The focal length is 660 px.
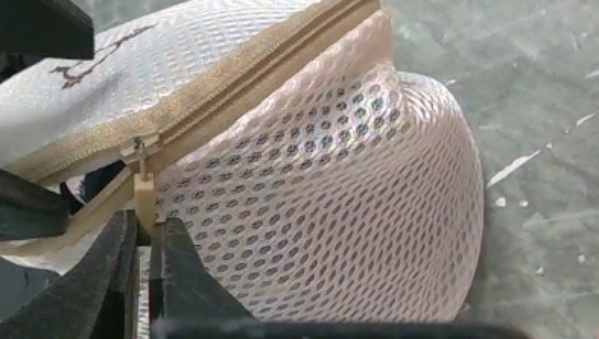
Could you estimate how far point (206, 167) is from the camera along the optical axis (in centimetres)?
14.7

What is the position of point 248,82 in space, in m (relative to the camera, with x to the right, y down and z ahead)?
(-0.012, -0.019, 0.147)

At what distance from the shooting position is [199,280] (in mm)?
100

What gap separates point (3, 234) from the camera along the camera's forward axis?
139 millimetres

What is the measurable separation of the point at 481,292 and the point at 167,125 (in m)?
0.184

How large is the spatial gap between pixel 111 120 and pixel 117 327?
68 millimetres

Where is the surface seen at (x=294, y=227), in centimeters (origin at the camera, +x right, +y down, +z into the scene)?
(-0.2, 1.4, 16.9)

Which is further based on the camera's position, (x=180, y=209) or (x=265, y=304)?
(x=265, y=304)

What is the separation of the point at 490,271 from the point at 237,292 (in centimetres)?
15.0

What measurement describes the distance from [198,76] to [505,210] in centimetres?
17.7

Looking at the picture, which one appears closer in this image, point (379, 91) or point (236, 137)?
point (236, 137)

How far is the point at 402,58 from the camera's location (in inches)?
12.80

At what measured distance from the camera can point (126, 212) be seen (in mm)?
139

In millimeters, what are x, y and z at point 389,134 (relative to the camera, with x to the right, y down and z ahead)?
(23, -9, 178)

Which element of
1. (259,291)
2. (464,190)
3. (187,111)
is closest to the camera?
(187,111)

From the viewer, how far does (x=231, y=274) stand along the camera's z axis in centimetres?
16.0

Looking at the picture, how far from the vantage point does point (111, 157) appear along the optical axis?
14.0 centimetres

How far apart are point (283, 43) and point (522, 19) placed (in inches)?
7.09

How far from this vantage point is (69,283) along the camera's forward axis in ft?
0.315

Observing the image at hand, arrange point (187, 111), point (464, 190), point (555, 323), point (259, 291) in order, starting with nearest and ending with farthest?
point (187, 111)
point (259, 291)
point (464, 190)
point (555, 323)

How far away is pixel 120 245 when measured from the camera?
115 mm

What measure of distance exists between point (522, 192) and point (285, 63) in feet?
0.532
